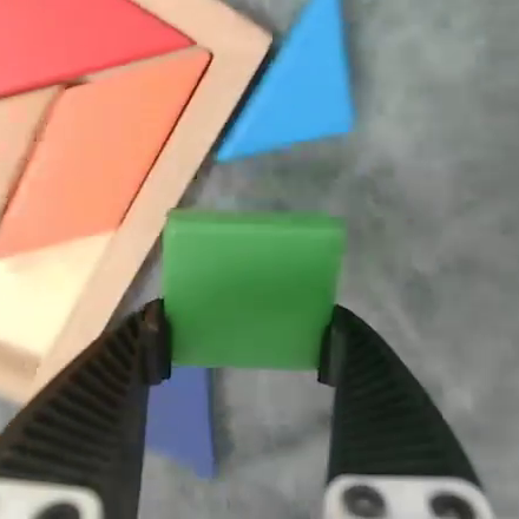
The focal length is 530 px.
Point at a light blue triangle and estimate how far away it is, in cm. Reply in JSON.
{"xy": [300, 77], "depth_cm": 12.8}
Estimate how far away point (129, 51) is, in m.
0.12
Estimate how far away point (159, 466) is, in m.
0.18
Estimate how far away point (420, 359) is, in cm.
17.0
